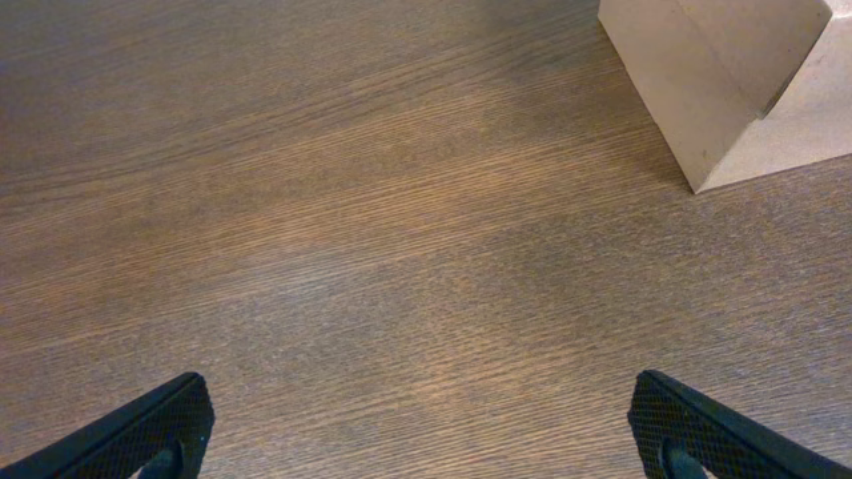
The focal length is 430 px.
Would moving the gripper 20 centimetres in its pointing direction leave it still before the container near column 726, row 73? No.
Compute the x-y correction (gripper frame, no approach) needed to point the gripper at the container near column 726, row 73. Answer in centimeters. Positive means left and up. (-11.5, 5.7)
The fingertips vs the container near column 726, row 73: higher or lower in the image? Lower.
